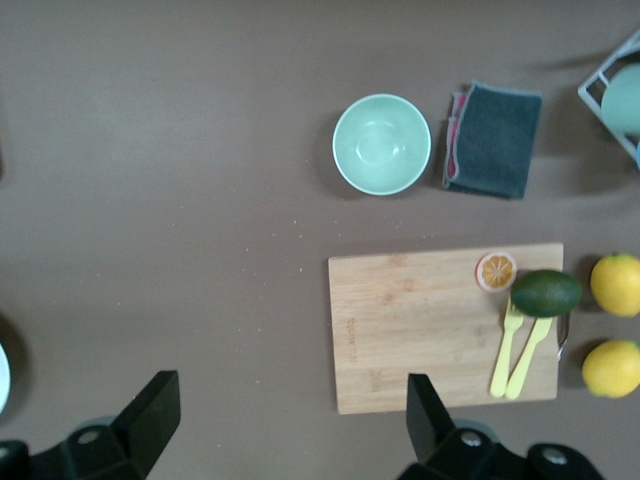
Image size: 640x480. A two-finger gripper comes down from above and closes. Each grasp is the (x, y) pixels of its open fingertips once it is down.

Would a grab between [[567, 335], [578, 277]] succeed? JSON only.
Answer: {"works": false, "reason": "slips"}

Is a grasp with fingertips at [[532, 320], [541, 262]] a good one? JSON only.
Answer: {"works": true}

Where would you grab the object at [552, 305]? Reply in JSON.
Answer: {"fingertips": [[540, 261], [542, 320]]}

